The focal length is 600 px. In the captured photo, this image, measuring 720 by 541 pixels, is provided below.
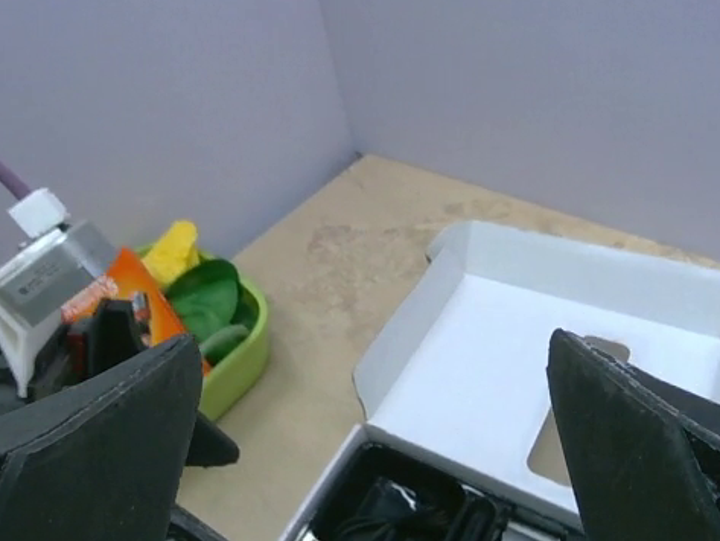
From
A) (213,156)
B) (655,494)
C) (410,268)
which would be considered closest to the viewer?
(655,494)

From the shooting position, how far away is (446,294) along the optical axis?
2.069ft

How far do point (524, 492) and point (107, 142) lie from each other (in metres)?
0.60

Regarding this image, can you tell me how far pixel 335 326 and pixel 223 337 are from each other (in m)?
0.16

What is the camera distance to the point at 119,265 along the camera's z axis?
0.65m

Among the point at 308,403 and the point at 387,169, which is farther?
the point at 387,169

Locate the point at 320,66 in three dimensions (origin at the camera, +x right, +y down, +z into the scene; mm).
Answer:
(-60, -311, 915)

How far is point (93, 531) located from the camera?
93 mm

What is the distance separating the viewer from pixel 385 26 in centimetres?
81.6

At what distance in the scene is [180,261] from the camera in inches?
27.44

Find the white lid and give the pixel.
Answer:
[594, 340]

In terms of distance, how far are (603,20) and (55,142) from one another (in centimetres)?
61.0

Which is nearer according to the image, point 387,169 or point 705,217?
point 705,217

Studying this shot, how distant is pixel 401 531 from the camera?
498 millimetres

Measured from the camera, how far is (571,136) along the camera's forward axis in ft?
2.35

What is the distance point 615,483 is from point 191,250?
2.155 ft

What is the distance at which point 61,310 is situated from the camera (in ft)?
0.87

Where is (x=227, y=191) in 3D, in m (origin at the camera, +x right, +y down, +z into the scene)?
(-0.191, -0.114, 0.872)
